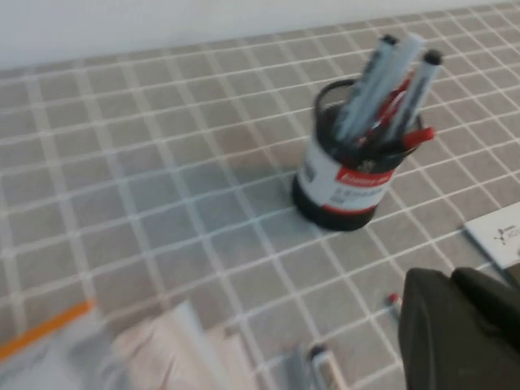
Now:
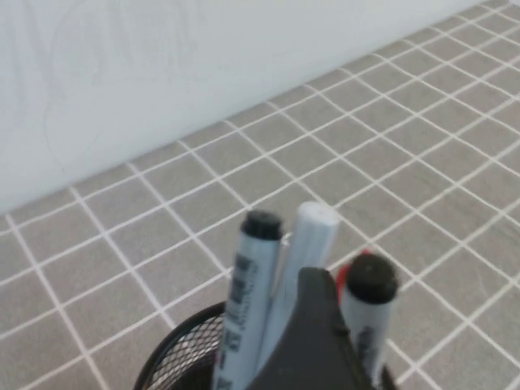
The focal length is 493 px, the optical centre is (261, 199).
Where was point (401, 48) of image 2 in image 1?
out of view
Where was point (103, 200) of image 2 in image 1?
[257, 50]
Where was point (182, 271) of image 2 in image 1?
[305, 99]
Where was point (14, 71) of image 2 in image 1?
out of view
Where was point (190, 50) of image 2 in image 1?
out of view
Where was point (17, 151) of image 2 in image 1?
[218, 1]
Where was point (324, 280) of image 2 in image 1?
on the gripper
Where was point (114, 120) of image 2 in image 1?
out of view
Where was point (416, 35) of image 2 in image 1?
out of view
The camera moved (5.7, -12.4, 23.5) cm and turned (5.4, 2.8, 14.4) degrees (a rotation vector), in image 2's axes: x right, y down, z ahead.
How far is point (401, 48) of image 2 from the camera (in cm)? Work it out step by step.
In image 1: out of view, so can't triangulate
Depth by eye ≈ 60.4 cm
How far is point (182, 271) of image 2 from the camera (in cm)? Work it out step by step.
In image 1: (305, 99)
Lens distortion: small
Corrected for the turn = (305, 99) rotated by (-5.4, -2.8, -14.4) degrees = (261, 142)
Parallax in y = 142 − 271 = -129 px
Pixels from centre = 142 − 199 = -57 px
Depth = (focal length × move down − pixels from centre × move ahead) ÷ parallax = (493 × (-12.4) − (-57) × 23.5) ÷ (-129) = (-6113.2 − (-1339.5)) ÷ (-129) = -4773.7 ÷ (-129) = 37.0 cm
